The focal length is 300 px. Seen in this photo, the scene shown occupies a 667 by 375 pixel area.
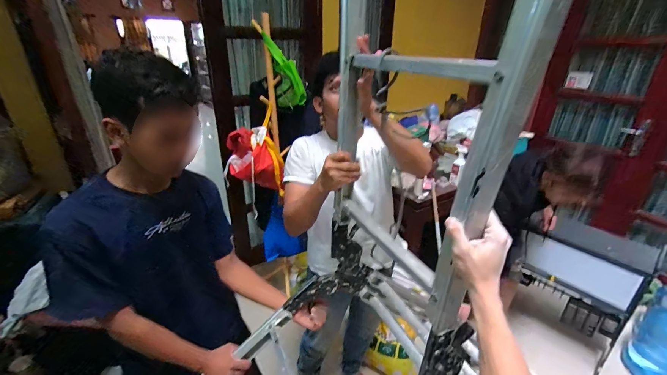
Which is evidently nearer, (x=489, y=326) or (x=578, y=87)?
(x=489, y=326)

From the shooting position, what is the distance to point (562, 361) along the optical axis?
5.528ft

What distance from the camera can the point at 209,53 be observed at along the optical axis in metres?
1.77

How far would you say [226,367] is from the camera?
0.79 metres

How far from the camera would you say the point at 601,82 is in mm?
2085

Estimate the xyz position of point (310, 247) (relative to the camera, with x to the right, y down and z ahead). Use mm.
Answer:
(-84, 219, 1100)

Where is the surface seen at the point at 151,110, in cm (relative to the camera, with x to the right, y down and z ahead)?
(-36.9, -15.7, 61.4)

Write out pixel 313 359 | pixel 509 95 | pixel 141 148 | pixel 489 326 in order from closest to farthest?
pixel 509 95 < pixel 489 326 < pixel 141 148 < pixel 313 359

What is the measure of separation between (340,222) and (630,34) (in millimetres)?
2348

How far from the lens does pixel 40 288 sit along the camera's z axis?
0.92m

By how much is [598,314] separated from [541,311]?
27.6cm

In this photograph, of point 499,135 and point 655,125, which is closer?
point 499,135

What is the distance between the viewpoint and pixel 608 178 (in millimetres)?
2216

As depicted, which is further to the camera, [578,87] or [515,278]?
[578,87]

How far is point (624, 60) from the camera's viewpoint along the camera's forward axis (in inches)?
76.41

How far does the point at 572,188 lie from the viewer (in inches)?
40.28

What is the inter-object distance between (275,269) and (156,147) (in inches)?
55.98

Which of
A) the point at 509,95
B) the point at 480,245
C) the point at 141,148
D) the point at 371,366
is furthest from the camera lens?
the point at 371,366

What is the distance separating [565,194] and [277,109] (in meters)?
1.25

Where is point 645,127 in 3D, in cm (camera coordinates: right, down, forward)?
(208.2, -39.8, 201.3)

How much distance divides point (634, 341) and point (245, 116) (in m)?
2.37

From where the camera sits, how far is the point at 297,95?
4.668 feet

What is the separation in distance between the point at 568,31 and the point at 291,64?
6.515 ft
